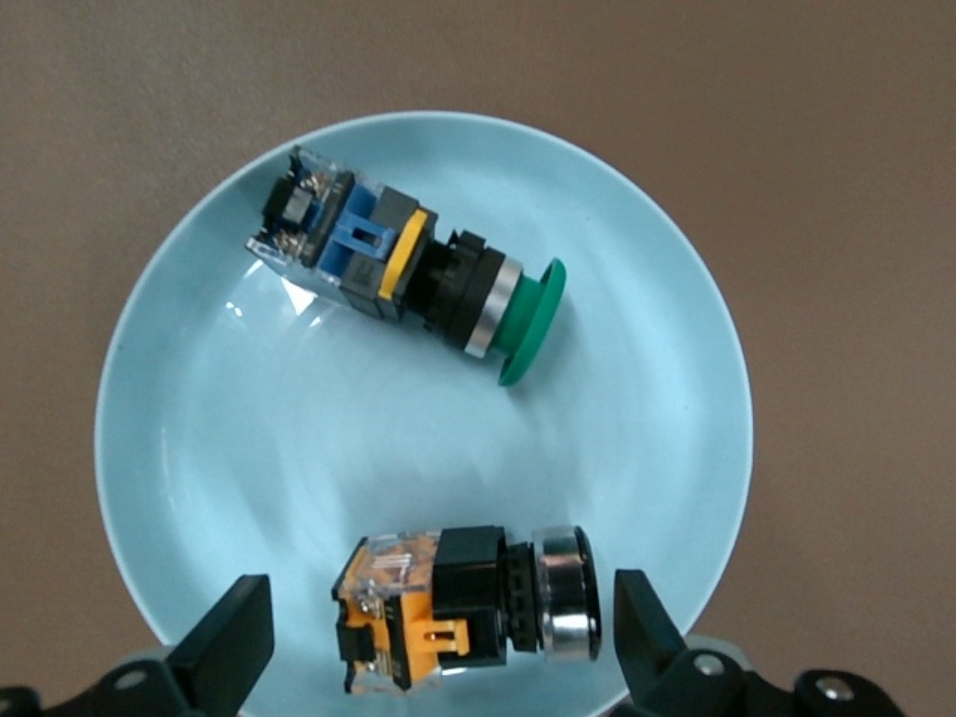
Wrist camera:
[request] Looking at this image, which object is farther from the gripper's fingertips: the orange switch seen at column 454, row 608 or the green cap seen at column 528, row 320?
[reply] the green cap
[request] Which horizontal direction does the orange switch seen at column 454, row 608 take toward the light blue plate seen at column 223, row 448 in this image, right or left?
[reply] left
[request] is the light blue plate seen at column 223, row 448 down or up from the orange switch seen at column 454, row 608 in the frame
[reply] up
